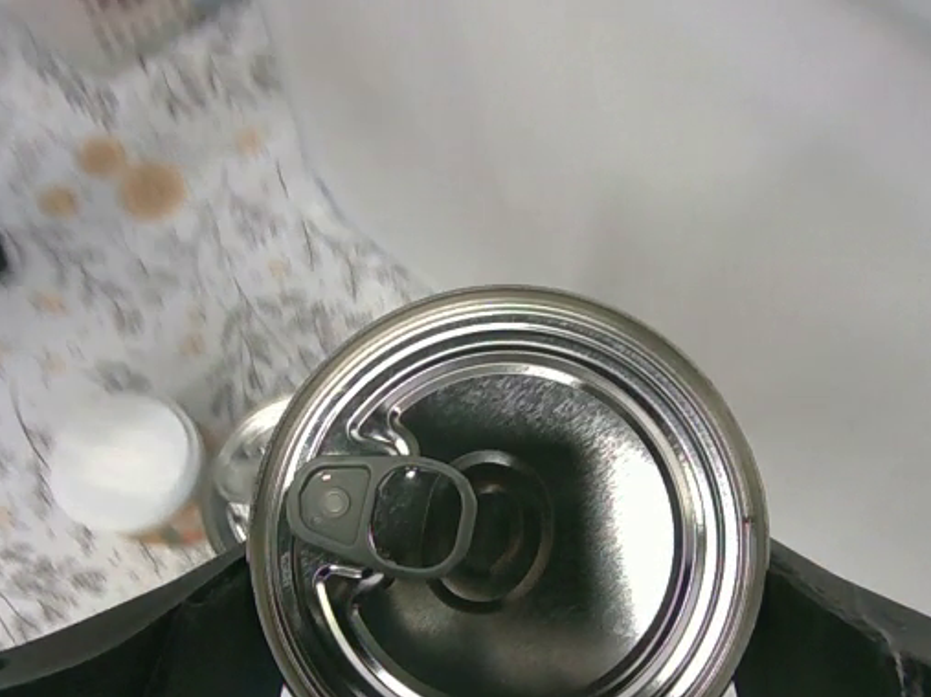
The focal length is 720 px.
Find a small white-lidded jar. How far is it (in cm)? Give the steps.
Location: (129, 452)
Edge pixels: (125, 395), (125, 534)
Span in pixels = 534 - 395 = 139 px
Real span ≈ 6.4 cm
Distance from the camera = focal length × real span / span in pixels = 720 × 6.4 / 139 = 33.2 cm
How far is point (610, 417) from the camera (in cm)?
12.0
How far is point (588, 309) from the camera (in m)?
0.120
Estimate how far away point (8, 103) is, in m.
0.448
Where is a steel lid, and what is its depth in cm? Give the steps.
Location: (533, 675)
Edge pixels: (264, 466), (750, 628)
Span in pixels = √((750 - 264)² + (628 - 466)²) = 512 px
Real span ≈ 8.2 cm
Distance from the camera = focal length × real span / span in pixels = 720 × 8.2 / 512 = 11.5 cm
